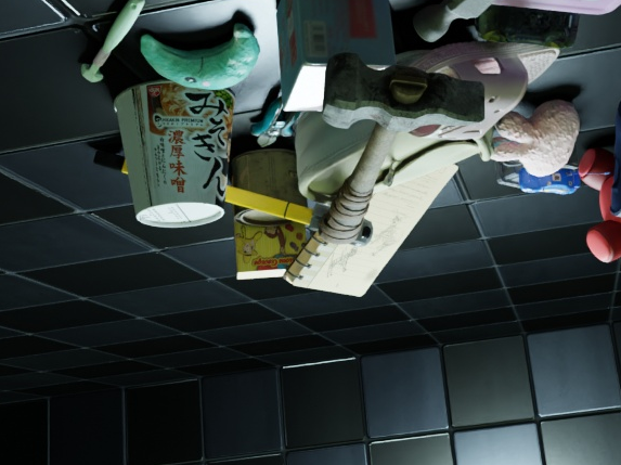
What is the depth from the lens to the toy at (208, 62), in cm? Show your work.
Edges: (146, 61), (259, 48)
True span parallel to the image plane ≈ 10.4 cm
Apparent span = √((259 − 146)² + (61 − 48)²) = 114 px
Focal length ≈ 990 px
Depth = focal length × true span ÷ apparent span = 990 × 10.4 ÷ 114 = 90.3 cm
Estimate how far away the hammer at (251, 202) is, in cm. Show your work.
Edges: (96, 151), (372, 235)
True span parallel to the image plane ≈ 32.0 cm
Apparent span = √((372 − 96)² + (235 − 151)²) = 288 px
Depth = focal length × true span ÷ apparent span = 990 × 32.0 ÷ 288 = 110.0 cm
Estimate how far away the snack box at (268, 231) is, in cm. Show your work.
Edges: (272, 186), (272, 278)
True span parallel to the image plane ≈ 11.8 cm
Apparent span = 278 − 186 = 92 px
Depth = focal length × true span ÷ apparent span = 990 × 11.8 ÷ 92 = 127.0 cm
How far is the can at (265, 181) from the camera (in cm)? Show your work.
Edges: (230, 182), (297, 182)
True span parallel to the image plane ≈ 8.2 cm
Apparent span = 297 − 230 = 67 px
Depth = focal length × true span ÷ apparent span = 990 × 8.2 ÷ 67 = 121.2 cm
